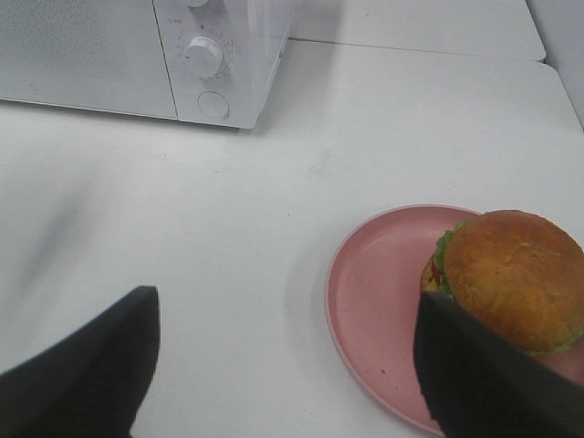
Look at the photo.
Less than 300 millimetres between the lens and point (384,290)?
No
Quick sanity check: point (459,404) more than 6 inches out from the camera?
No
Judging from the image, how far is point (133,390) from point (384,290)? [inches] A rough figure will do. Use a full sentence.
The 3D distance between point (133,390) and point (384,290) comes to 13 inches.
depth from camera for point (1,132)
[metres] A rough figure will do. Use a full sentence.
The distance from the camera to point (1,132) is 0.54 metres.
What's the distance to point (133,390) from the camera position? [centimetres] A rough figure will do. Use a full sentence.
The distance from the camera to point (133,390) is 10 centimetres.
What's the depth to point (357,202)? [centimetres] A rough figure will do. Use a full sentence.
Along the camera's viewing axis, point (357,202) is 48 centimetres out.
